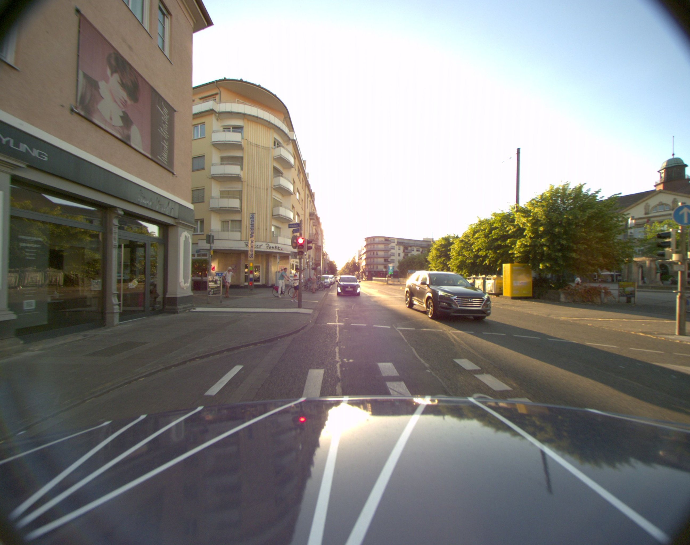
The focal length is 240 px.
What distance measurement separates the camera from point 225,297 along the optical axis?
1425 cm

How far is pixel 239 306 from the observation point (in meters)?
11.4

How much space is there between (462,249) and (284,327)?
76.5 feet

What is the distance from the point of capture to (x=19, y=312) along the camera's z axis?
447 cm

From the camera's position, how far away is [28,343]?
457 centimetres

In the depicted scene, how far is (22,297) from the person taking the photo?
4.51 m

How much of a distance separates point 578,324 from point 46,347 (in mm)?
15420

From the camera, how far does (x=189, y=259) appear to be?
903 cm

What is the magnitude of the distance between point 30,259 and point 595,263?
2108cm

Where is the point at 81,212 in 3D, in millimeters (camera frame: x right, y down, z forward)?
(-6049, -1425, 5534)

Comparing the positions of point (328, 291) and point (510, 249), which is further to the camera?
point (328, 291)

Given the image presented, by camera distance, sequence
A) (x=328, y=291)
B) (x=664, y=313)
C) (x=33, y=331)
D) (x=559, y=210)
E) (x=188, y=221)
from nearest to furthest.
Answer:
(x=33, y=331)
(x=188, y=221)
(x=664, y=313)
(x=559, y=210)
(x=328, y=291)

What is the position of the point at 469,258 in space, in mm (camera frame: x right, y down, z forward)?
(12265, -1696, 24129)

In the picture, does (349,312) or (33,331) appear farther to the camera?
(349,312)

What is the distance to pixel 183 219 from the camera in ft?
27.9

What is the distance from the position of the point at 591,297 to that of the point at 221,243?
26.5 meters

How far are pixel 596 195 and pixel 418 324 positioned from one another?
14134 mm

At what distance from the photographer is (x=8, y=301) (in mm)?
4320

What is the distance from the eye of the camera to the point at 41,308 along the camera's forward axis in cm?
484

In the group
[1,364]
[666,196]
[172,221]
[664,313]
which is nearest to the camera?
[1,364]

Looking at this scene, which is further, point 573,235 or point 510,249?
point 510,249

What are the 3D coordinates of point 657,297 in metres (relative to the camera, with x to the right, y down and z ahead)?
(24.15, 1.70, 18.82)

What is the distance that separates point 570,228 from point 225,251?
84.8ft
